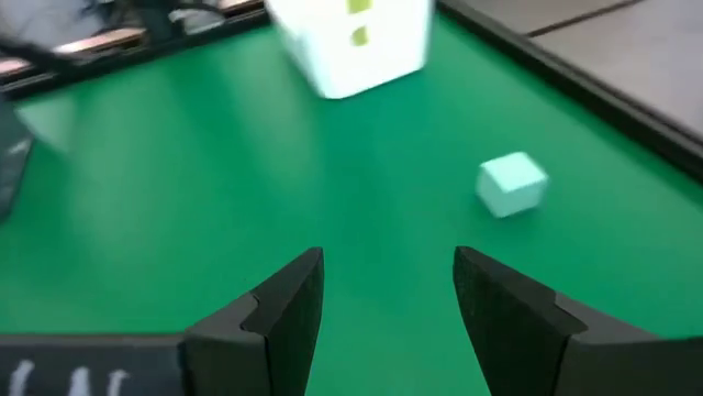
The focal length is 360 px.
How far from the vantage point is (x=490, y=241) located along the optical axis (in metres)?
0.236

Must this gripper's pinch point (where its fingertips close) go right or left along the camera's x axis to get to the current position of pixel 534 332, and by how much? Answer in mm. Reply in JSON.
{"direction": "right", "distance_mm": 24}

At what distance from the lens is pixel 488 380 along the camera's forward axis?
3.34 inches

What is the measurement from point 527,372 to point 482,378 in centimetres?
13.4

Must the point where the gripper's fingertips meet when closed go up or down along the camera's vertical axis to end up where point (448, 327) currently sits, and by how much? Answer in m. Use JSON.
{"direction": "down", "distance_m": 0.055}

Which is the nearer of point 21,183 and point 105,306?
point 105,306

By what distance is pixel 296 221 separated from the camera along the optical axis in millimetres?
273

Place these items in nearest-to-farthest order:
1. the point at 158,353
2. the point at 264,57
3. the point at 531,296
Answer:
the point at 158,353 < the point at 531,296 < the point at 264,57

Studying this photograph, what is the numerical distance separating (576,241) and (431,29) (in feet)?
1.072

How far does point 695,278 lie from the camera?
0.200m

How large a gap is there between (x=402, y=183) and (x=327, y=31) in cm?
15.3

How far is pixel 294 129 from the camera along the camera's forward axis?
350 mm

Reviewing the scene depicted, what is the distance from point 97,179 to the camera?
34.2 cm

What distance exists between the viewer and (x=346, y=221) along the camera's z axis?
26.5 cm

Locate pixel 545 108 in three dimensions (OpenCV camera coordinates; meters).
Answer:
(0.173, -0.082, 0.315)

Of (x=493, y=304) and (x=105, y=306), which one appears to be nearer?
(x=493, y=304)

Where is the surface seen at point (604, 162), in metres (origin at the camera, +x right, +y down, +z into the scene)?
(0.191, -0.028, 0.265)

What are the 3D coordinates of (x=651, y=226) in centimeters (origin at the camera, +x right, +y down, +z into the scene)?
(19.3, 1.7, 22.5)

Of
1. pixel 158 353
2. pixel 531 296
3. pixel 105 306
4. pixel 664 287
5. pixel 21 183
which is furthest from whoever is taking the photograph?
pixel 21 183

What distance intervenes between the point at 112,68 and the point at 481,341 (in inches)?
23.28

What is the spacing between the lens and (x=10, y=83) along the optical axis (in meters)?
0.481

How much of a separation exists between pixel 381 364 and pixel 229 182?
0.203m

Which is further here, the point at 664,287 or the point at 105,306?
the point at 105,306

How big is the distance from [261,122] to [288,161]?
7.3 centimetres

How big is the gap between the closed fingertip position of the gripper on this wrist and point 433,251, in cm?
13.7

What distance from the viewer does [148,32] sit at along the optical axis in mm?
489

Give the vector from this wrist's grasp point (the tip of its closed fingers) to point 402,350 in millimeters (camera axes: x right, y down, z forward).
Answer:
(18, 66, 89)
